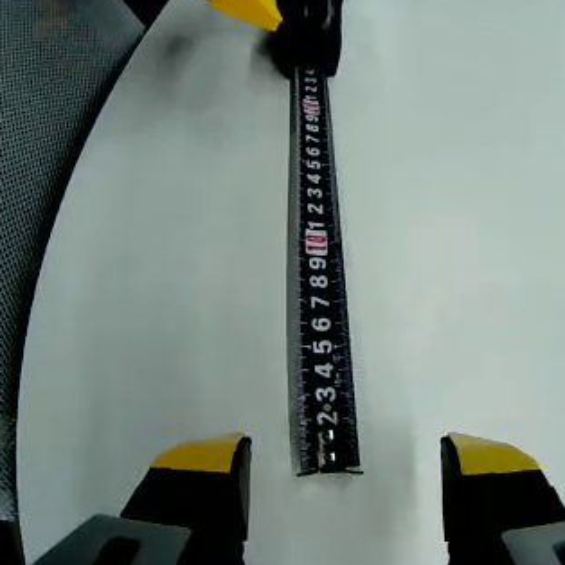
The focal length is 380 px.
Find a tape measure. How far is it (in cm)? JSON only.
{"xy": [326, 447], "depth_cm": 13.3}
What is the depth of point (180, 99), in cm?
24.8
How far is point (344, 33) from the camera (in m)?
0.28
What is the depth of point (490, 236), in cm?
19.3
